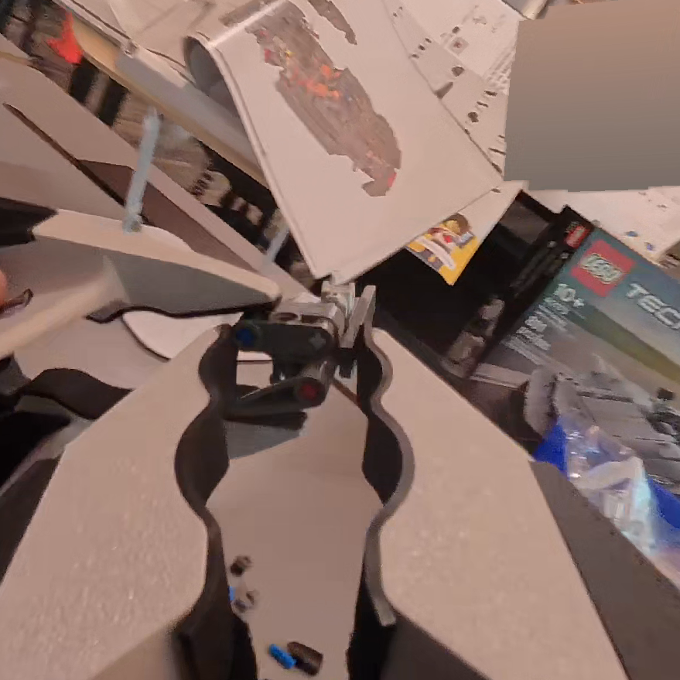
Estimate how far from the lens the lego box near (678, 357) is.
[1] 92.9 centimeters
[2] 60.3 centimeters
2
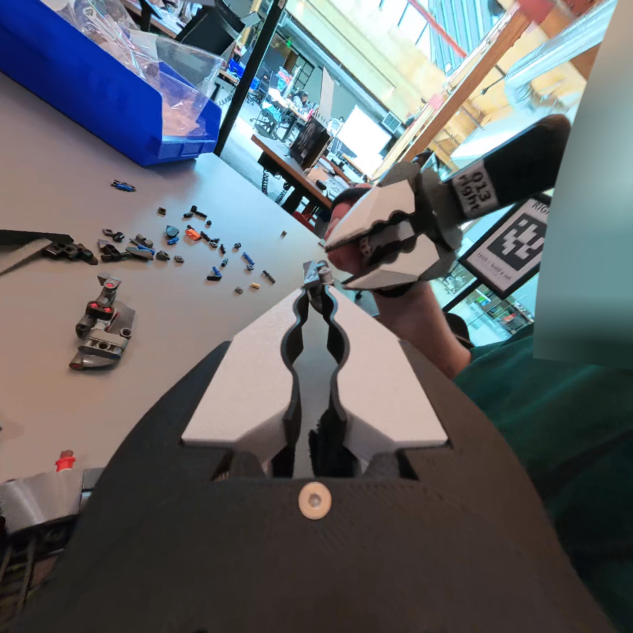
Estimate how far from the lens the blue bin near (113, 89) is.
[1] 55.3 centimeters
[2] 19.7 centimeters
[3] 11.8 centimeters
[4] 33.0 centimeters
4
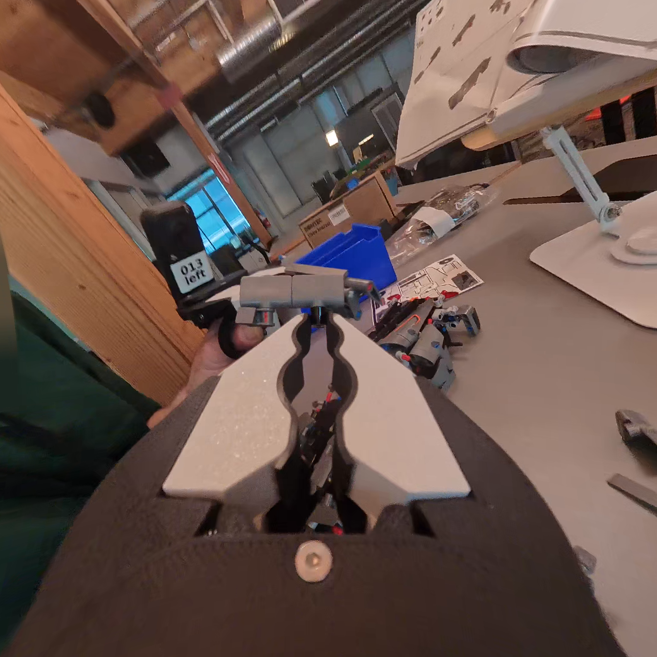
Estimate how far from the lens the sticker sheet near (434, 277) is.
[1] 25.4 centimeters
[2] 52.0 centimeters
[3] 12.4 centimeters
2
